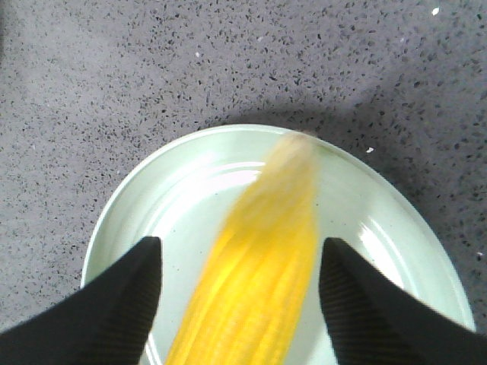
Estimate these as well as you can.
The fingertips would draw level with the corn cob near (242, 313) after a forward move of 2.2 cm.
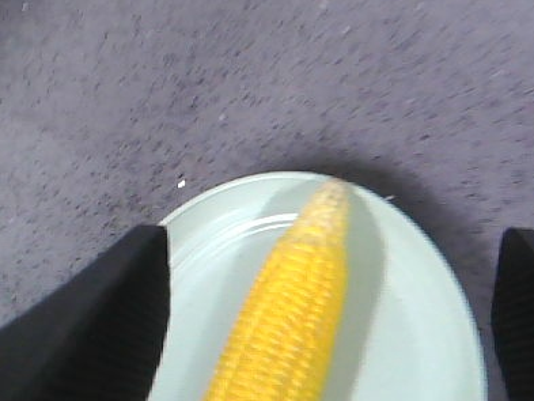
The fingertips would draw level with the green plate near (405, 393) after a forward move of 13.4 cm.
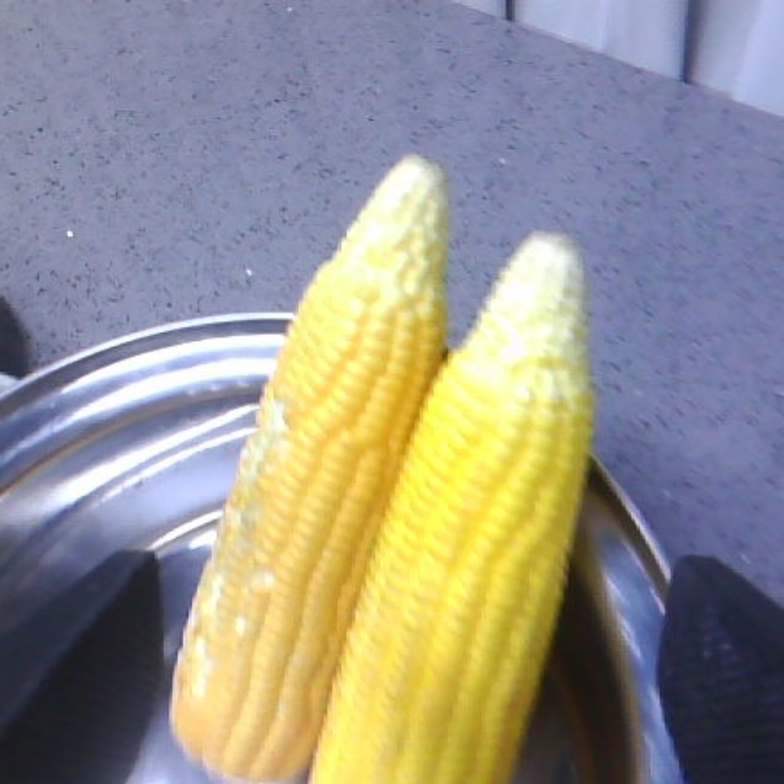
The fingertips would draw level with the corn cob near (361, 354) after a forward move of 9.8 cm.
